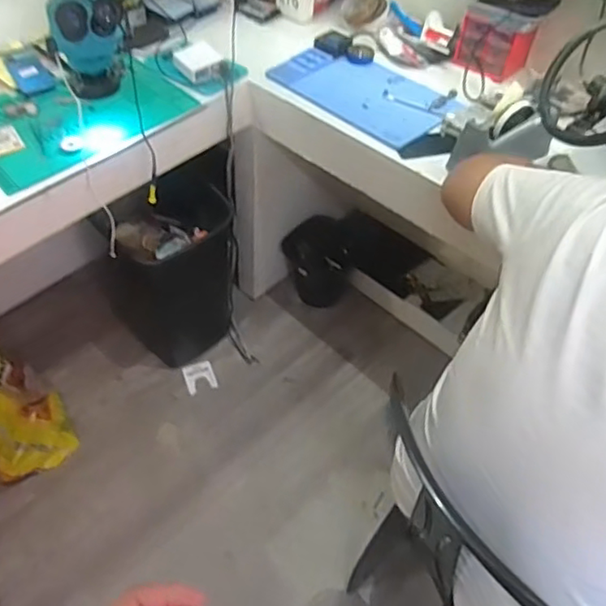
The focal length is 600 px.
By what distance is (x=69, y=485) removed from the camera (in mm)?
1517

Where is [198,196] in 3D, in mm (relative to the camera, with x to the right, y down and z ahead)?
(-290, -291, 1579)

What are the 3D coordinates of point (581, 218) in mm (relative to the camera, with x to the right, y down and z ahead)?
(327, -106, 762)

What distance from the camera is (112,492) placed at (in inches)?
59.04

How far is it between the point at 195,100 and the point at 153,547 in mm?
1046

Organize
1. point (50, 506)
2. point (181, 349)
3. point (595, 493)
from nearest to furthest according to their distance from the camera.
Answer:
point (595, 493) → point (50, 506) → point (181, 349)

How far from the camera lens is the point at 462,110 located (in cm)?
125.0

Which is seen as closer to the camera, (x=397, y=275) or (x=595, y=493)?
(x=595, y=493)

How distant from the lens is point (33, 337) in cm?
171.8

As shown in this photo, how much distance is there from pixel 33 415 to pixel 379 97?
116.6 centimetres

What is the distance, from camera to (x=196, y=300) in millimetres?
1733

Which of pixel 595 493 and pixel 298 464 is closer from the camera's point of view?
pixel 595 493

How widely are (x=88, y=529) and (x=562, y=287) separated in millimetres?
1215

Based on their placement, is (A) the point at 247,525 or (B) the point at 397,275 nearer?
(A) the point at 247,525

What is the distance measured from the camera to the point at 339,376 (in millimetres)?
1765

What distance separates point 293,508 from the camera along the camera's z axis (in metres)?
1.560

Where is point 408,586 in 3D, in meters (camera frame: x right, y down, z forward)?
(0.208, 0.592, 1.380)

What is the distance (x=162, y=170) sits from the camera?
1215 mm

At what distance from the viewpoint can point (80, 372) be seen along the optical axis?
1690 mm

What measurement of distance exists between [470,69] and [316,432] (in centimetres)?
98.7

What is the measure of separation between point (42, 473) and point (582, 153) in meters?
1.451

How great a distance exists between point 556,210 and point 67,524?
4.219ft

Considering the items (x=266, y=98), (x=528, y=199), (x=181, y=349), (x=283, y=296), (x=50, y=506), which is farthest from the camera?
(x=283, y=296)
